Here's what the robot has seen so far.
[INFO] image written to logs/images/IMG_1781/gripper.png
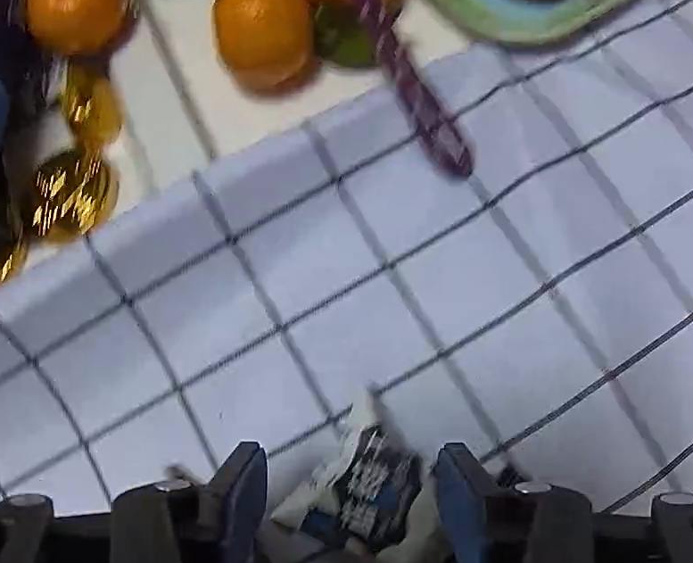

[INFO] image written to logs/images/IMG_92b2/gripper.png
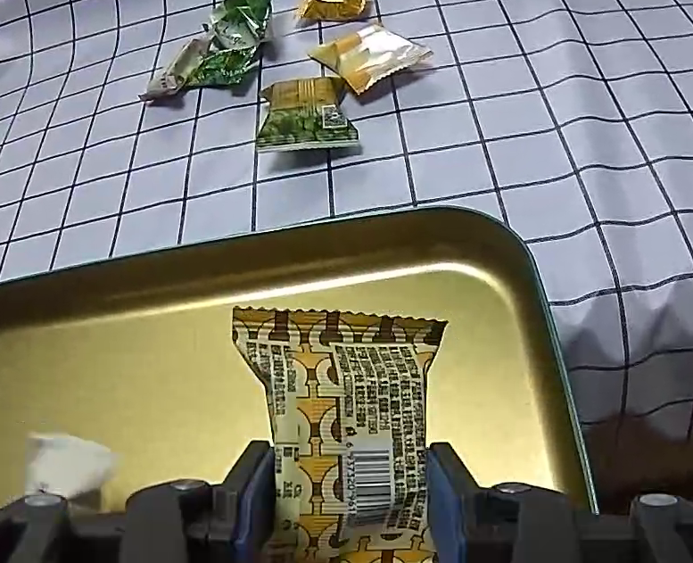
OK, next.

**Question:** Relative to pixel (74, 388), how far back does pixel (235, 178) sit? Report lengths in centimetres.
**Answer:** Around 7.7 cm.

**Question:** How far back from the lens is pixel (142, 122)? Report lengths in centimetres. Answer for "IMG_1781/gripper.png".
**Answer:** Around 23.8 cm.

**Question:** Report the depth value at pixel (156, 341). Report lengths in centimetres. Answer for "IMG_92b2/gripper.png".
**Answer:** Around 29.8 cm.

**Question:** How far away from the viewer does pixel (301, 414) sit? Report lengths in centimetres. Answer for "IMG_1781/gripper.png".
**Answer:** Around 21.4 cm.

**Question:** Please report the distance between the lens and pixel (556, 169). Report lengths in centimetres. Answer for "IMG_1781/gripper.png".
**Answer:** Around 22.5 cm.

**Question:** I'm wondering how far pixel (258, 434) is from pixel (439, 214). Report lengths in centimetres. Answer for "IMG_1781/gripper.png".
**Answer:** Around 9.7 cm.

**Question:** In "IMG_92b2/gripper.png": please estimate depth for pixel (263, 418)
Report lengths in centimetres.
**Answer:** Around 26.9 cm.

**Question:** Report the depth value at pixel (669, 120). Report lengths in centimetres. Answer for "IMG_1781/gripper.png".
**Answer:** Around 22.8 cm.

